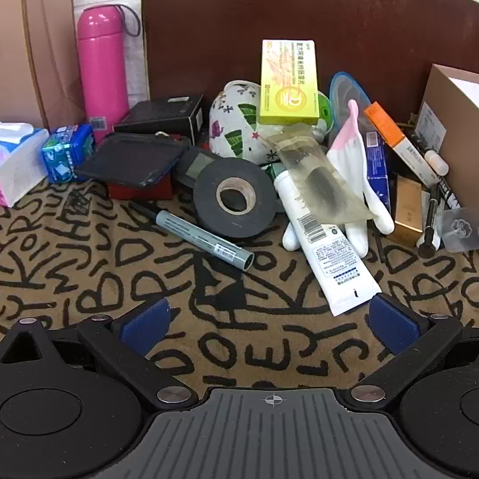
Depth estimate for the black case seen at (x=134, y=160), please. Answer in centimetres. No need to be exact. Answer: 29 centimetres
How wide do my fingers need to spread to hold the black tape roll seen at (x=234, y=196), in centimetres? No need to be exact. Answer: 8 centimetres
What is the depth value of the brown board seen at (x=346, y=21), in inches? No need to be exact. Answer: 14 inches
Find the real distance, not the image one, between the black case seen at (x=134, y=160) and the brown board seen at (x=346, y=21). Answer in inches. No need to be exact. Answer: 12 inches
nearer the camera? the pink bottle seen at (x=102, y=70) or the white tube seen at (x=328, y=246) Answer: the white tube
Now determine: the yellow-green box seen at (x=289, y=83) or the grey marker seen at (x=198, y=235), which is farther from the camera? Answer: the yellow-green box
